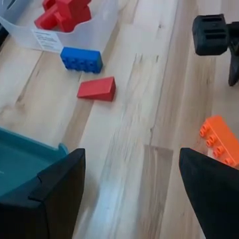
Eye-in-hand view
In the gripper frame, the vertical correction needed to align with the blue brick at pixel (x=81, y=59) is 3.1cm up.
From the end effector fingertips to the orange brick at pixel (x=224, y=138) it is 19.5cm.
The straight-line distance between the gripper tips and the red wedge at pixel (x=96, y=89) is 23.5cm.
The blue brick at pixel (x=81, y=59) lies to the gripper's left.
To be level with the blue brick at pixel (x=81, y=59), the gripper must still advance 26.2cm.
